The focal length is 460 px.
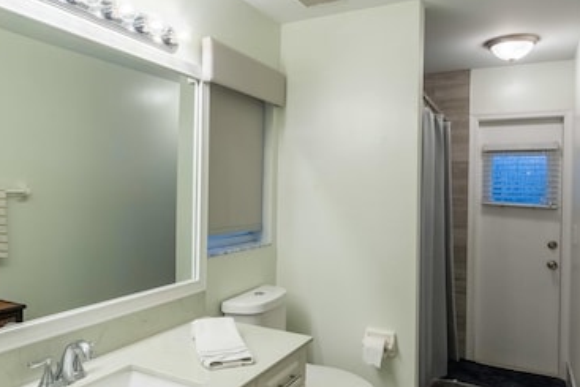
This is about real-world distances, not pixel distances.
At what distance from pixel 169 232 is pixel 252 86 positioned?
2.98ft

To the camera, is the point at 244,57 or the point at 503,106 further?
the point at 503,106

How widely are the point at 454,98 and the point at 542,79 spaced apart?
0.64 metres

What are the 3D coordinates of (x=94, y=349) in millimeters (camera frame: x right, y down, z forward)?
(-694, 551, 1575)

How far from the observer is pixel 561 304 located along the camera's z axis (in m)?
3.64

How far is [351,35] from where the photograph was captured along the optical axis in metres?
2.64

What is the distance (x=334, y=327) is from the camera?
269 cm

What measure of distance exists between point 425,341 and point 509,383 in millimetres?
938

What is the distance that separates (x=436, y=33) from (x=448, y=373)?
2486 mm

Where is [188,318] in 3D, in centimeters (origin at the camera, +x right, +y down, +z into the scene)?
(-47, 57, 207)

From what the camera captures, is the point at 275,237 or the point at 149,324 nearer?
the point at 149,324

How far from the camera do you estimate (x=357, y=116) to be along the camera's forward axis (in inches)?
103

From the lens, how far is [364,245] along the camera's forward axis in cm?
262

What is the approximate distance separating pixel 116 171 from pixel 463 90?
10.3 ft

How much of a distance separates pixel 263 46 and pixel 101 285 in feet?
5.40

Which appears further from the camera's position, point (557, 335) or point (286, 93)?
point (557, 335)

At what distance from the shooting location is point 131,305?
1.76 metres

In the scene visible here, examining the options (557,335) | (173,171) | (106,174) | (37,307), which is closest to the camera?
(37,307)

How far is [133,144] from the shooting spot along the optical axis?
188 cm

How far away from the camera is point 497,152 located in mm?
3848

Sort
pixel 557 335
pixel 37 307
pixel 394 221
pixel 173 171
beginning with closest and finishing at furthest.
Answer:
1. pixel 37 307
2. pixel 173 171
3. pixel 394 221
4. pixel 557 335

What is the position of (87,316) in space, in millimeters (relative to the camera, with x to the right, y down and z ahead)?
(-715, 434, 1571)

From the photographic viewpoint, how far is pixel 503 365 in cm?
381
